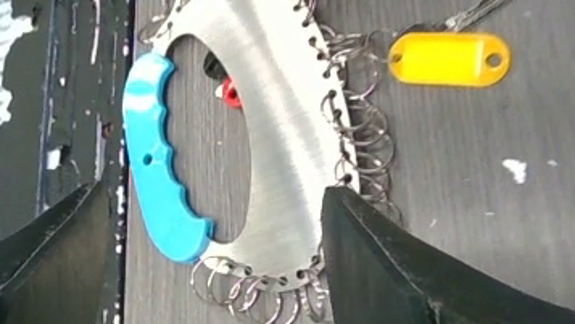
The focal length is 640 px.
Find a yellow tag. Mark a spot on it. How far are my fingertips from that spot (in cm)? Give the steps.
Where the fingertips would meet: at (213, 199), depth ≈ 14.9 cm
Yellow tag: at (422, 58), depth ≈ 26.5 cm
Ahead = object depth - fingertip depth = 26.5 - 14.9 = 11.6 cm
Right of the fingertips ≈ 8.6 cm
Down from the fingertips ≈ -4.5 cm
Distance = √(ahead² + right² + down²) = √(11.6² + 8.6² + (-4.5)²) = 15.1 cm
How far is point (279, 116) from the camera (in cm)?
29.7
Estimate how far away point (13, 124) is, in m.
0.399
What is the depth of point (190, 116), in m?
0.331
